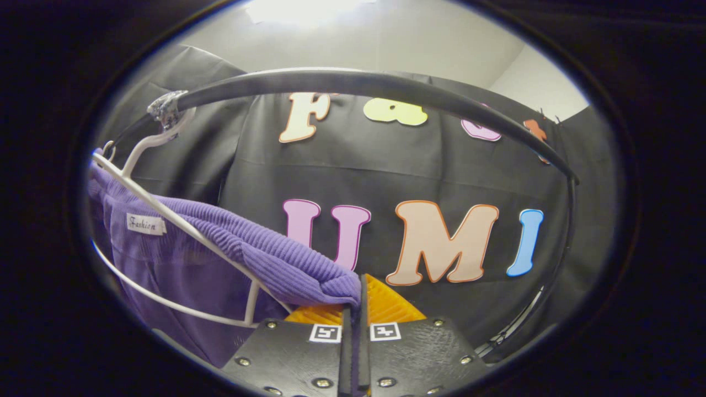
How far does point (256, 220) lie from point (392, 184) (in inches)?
19.47

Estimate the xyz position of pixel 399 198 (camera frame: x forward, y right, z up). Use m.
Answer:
(0.492, 0.129, 0.014)

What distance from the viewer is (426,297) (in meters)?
0.440

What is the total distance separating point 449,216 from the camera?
45.6 centimetres

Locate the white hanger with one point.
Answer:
(182, 226)

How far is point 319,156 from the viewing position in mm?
575

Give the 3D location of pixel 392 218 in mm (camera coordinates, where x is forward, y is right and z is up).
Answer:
(490, 109, -48)

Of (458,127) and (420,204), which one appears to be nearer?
(420,204)

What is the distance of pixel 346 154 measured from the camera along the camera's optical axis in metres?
0.556

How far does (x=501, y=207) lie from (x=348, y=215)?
0.512 m

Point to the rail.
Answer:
(353, 82)

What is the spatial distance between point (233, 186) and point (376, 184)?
1.836ft

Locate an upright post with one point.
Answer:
[568, 220]

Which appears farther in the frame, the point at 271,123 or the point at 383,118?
the point at 271,123

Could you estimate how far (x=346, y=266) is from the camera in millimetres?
505

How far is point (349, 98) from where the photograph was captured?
607 mm

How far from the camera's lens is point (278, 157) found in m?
0.610

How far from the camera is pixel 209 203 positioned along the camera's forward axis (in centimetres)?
51.1

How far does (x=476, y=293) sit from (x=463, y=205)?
35.5cm

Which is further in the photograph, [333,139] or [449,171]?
[333,139]
